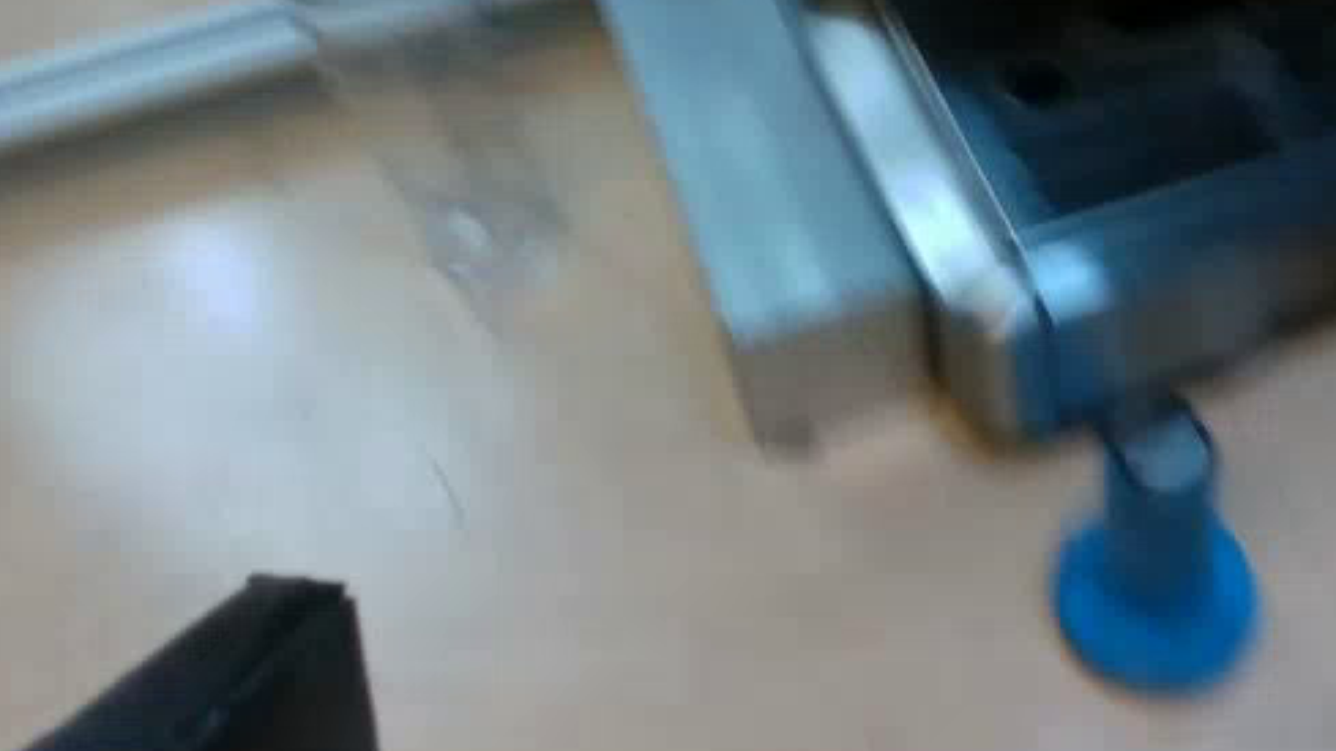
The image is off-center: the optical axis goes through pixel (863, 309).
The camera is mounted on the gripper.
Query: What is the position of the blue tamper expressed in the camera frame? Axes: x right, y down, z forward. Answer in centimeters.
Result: (6.8, 6.4, 38.9)
